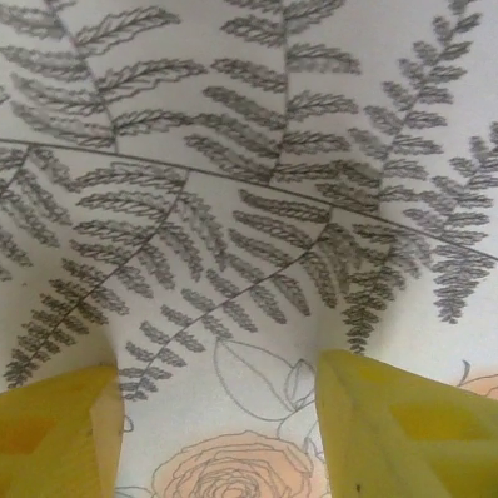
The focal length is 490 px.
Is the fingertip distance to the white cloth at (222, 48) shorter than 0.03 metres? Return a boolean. False
